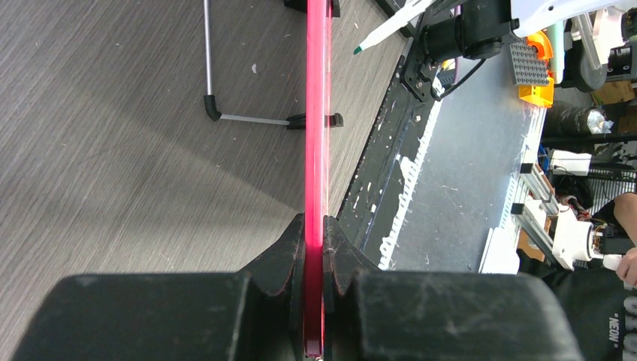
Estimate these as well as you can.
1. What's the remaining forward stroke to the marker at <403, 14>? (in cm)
12.9
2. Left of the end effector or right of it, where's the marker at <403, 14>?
right
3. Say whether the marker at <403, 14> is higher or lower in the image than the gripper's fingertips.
higher
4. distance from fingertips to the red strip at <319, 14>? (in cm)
8.5
